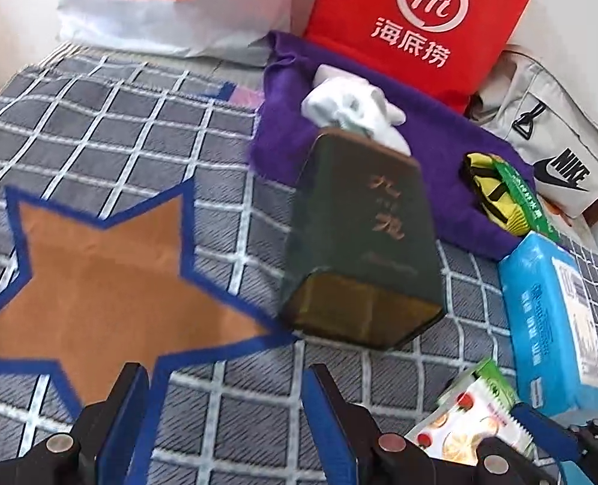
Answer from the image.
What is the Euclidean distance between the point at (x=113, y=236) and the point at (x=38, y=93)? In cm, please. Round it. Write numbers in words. Eighteen centimetres.
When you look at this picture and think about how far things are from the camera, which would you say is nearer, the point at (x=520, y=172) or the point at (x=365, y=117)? The point at (x=365, y=117).
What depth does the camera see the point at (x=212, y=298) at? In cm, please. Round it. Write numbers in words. Twenty centimetres.
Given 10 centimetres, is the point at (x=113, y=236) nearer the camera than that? No.
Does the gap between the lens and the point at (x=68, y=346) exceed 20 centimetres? No.
